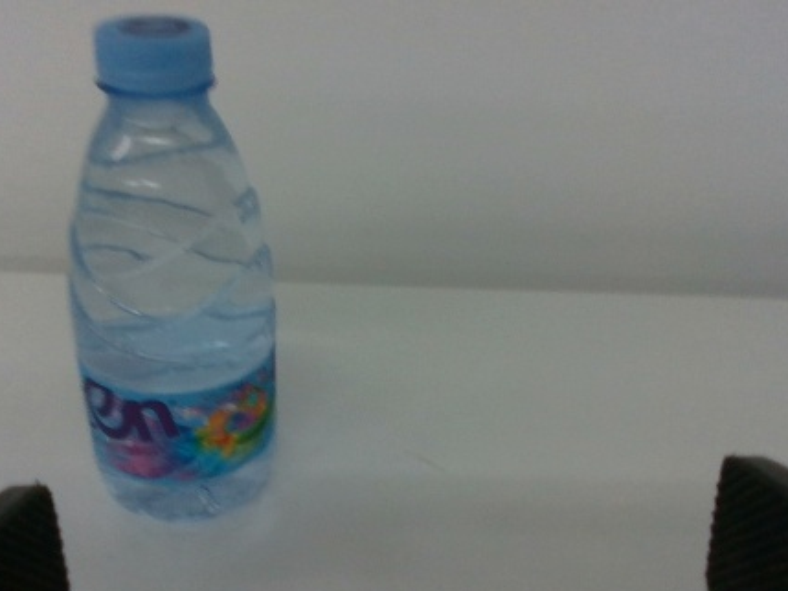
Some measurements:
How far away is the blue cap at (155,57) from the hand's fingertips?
155 millimetres
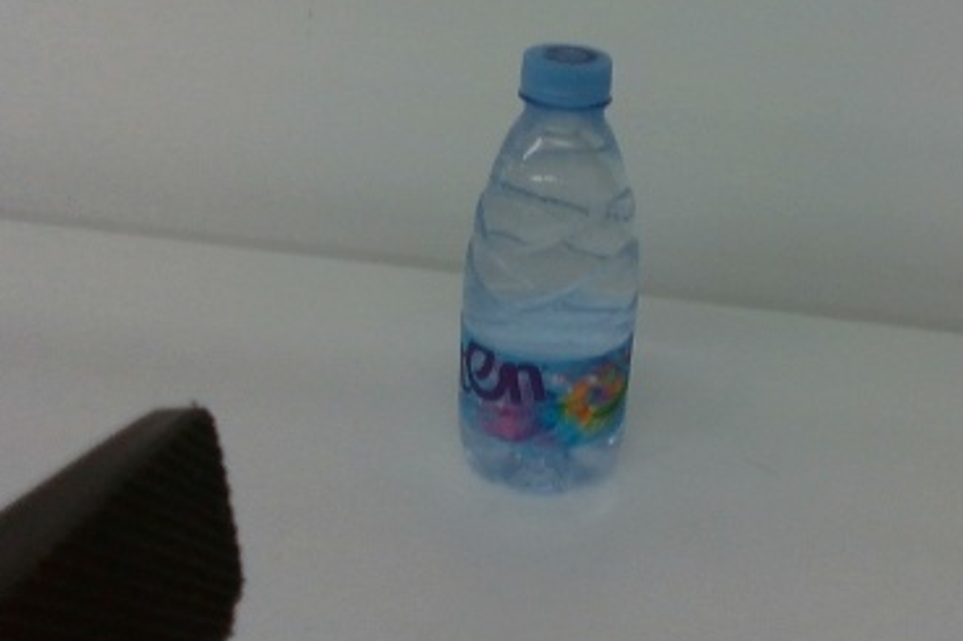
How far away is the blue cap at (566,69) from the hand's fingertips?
286 millimetres
